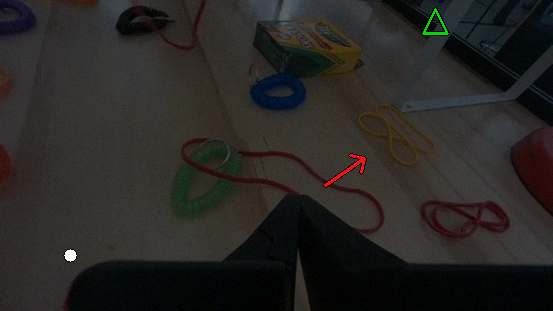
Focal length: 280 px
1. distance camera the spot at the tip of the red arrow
23.2 cm.
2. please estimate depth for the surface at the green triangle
46.5 cm.
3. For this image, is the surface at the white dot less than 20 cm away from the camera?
Yes.
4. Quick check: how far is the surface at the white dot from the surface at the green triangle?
56.8 cm.
